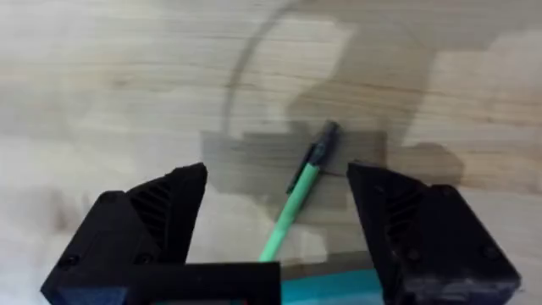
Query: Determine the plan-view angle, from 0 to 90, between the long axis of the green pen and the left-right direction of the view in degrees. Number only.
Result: 65
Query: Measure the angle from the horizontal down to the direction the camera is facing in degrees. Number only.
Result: 70
